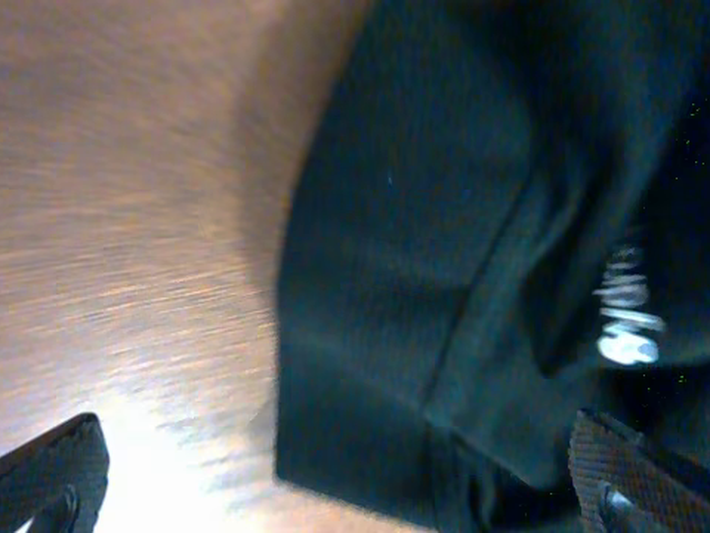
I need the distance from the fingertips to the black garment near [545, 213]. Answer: 111 millimeters
